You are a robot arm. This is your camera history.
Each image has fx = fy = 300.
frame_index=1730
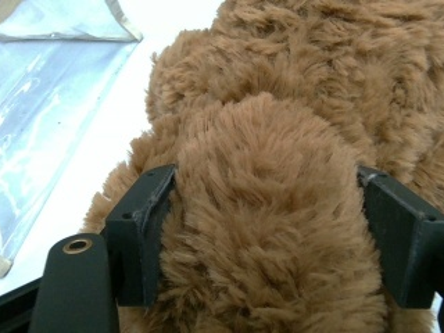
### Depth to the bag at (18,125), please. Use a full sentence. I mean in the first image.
The bag at (18,125) has a depth from the camera of 0.277 m.

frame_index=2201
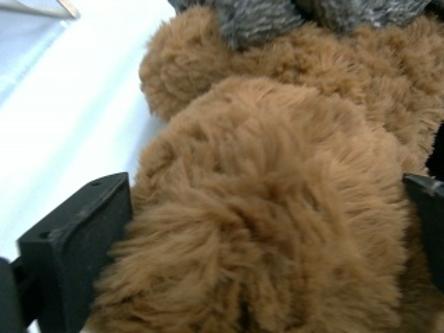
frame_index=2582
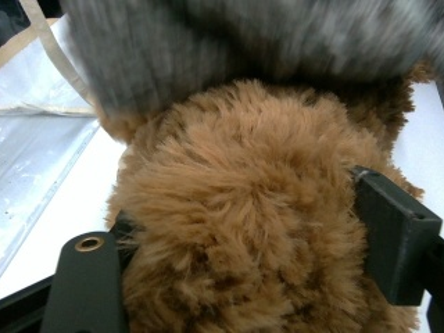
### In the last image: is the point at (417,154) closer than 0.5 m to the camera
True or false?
True.

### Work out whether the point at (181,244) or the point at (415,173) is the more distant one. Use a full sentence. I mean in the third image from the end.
Out of the point at (181,244) and the point at (415,173), the one further from the camera is the point at (415,173).

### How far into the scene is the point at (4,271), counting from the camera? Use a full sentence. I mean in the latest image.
The depth of the point at (4,271) is 0.209 m.

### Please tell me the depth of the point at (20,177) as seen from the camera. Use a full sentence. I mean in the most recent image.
The camera is separated from the point at (20,177) by 0.263 m.

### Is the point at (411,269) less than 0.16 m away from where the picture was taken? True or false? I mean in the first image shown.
True.

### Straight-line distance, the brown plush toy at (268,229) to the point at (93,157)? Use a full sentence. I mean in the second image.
The segment joining the brown plush toy at (268,229) and the point at (93,157) has a length of 0.189 m.

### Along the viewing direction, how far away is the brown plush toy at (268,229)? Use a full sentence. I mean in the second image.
The depth of the brown plush toy at (268,229) is 0.075 m.

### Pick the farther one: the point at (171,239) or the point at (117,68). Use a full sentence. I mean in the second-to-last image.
For the point at (171,239) versus the point at (117,68), the deeper object is the point at (117,68).

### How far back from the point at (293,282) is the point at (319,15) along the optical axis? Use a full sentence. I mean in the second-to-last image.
Subtracting the depth of the point at (293,282) from that of the point at (319,15) gives 0.053 m.

